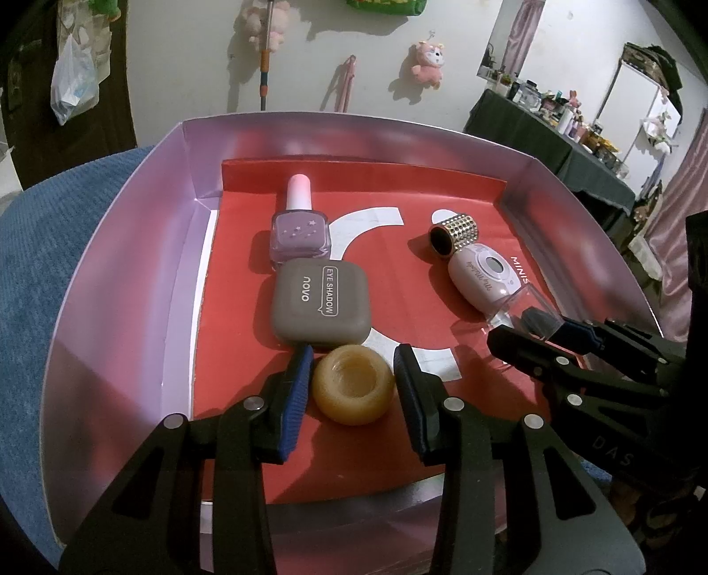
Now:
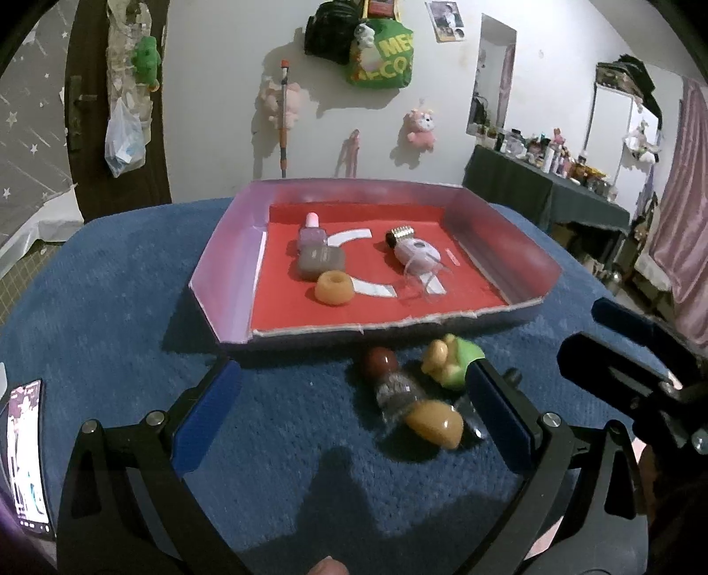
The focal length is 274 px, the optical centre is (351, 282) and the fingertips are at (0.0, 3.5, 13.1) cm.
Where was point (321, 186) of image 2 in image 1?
[313, 128]
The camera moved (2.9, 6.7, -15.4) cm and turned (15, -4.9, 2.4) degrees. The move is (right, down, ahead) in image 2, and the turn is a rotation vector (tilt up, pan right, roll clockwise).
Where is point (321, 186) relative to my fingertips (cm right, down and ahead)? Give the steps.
Match in image 1: (313, 128)
Lens distortion: too large to triangulate
Depth by eye ≈ 34.3 cm
Right of the camera ≈ -4.0 cm
Down from the camera ≈ -12.6 cm
Offset = (right, down, depth) − fingertips = (-4.0, -12.6, 34.3) − (0.0, 3.5, 13.1) = (-4.0, -16.1, 21.2) cm
Between the fingers? no
